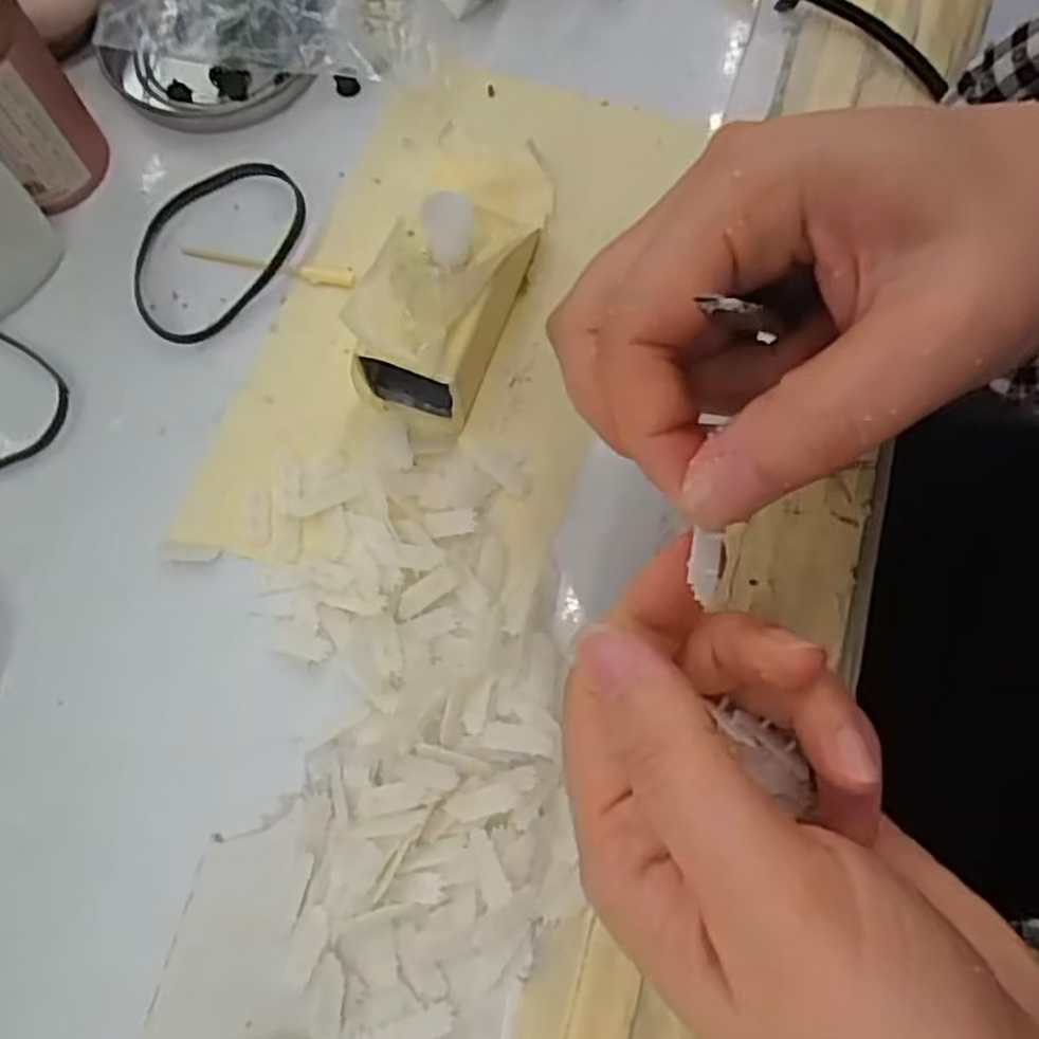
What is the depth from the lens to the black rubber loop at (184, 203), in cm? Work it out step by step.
Edge pixels: (286, 172), (142, 320)
Physical size across the line of sight ≈ 6.8 cm
Size in the image = √((286 − 142)² + (320 − 172)²) = 206 px
Focal length ≈ 810 px
Distance = focal length × physical size ÷ size in the image = 810 × 6.8 ÷ 206 = 26.7 cm
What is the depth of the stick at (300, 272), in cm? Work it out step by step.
Edge pixels: (183, 253), (354, 279)
Physical size across the line of sight ≈ 5.7 cm
Size in the image = √((354 − 183)² + (279 − 253)²) = 173 px
Distance = focal length × physical size ÷ size in the image = 810 × 5.7 ÷ 173 = 26.7 cm
